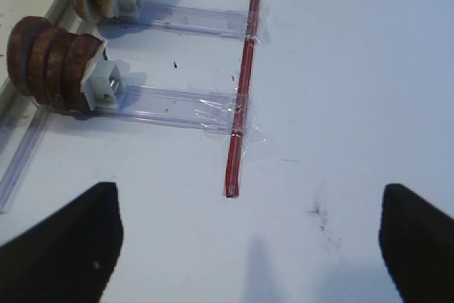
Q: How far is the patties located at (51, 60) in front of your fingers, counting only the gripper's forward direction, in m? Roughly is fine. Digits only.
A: 0.18
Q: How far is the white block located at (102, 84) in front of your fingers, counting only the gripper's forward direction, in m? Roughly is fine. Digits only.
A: 0.19
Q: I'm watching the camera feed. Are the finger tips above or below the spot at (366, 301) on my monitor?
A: above
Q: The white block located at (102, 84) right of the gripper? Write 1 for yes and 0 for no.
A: 0
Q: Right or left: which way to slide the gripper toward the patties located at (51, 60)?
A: left
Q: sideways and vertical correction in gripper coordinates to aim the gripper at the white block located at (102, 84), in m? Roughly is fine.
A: left: 0.12, down: 0.02
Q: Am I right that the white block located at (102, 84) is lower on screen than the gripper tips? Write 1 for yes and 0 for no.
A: 0
